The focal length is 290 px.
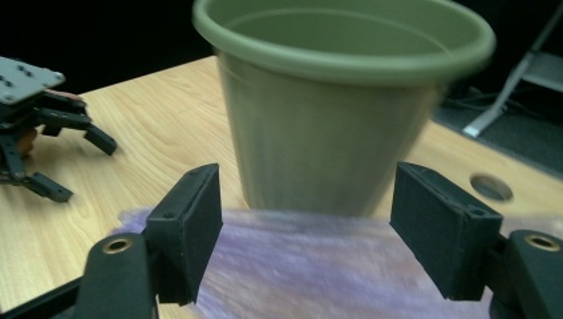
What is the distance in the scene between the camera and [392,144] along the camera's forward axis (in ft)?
0.669

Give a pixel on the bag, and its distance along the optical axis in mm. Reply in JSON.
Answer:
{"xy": [299, 273], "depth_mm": 269}

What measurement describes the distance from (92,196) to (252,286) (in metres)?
0.212

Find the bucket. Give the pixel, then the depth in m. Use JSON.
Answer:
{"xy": [332, 120], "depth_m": 0.181}

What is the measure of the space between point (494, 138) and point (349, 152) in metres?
1.727

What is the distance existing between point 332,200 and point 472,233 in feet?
0.558

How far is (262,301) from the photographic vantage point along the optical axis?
0.817 feet

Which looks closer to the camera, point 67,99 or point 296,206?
point 296,206

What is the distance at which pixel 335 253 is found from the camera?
0.285 m

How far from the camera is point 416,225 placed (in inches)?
3.61

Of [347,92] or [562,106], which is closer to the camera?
[347,92]

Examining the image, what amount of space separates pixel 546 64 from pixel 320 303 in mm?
1891

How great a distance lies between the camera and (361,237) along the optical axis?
0.298m

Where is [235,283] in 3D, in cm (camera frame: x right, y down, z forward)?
(-4.1, 11.2, 25.9)

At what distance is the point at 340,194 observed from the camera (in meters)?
0.234

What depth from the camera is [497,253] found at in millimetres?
70

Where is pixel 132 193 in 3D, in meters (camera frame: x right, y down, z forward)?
(-0.170, 0.039, 0.329)

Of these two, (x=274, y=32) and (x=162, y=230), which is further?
(x=274, y=32)

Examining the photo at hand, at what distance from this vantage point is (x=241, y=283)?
259mm
